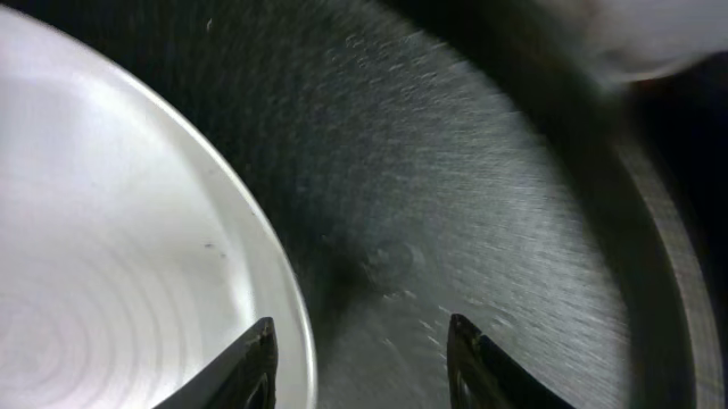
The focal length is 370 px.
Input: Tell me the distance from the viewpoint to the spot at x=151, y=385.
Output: The camera is 0.118 meters from the spot at x=151, y=385.
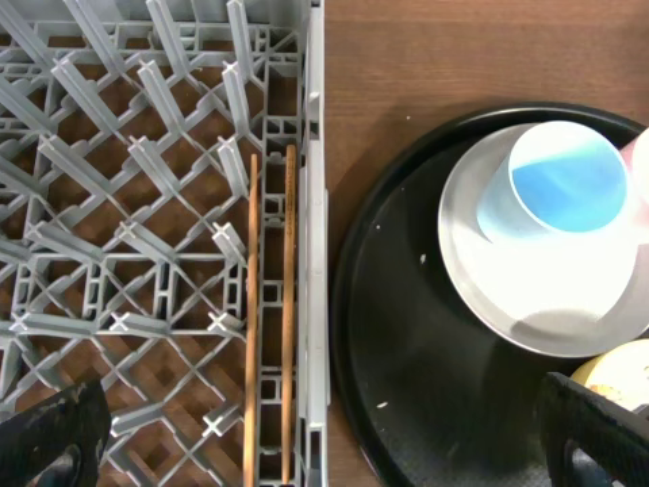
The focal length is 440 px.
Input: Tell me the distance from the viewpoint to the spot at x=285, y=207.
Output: The camera is 0.335 meters from the spot at x=285, y=207.
